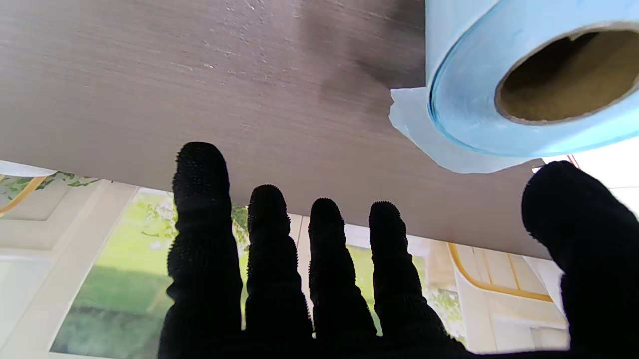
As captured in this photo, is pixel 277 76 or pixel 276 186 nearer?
pixel 277 76

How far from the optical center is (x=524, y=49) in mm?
76

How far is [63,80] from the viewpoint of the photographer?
0.669 ft

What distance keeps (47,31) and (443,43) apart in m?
0.229

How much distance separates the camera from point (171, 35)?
15.8 centimetres

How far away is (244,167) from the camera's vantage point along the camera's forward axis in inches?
11.80

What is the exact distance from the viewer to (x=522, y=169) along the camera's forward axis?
0.788 ft

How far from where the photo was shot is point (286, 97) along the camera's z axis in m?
0.193

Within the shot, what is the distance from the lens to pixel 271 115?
0.702ft

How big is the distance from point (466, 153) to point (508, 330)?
416mm

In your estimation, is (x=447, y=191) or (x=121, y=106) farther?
(x=447, y=191)

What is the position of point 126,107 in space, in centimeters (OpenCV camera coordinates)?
(-16.7, -5.8, 22.6)

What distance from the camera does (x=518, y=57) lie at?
78 millimetres

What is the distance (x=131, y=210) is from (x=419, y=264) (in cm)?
46.6

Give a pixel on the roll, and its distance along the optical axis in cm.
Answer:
(479, 125), 10.5 cm

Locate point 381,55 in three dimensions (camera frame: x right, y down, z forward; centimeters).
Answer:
(3.1, -6.9, 15.4)

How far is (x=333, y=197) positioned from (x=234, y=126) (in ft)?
0.523

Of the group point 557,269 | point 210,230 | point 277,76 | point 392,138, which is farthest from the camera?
point 557,269
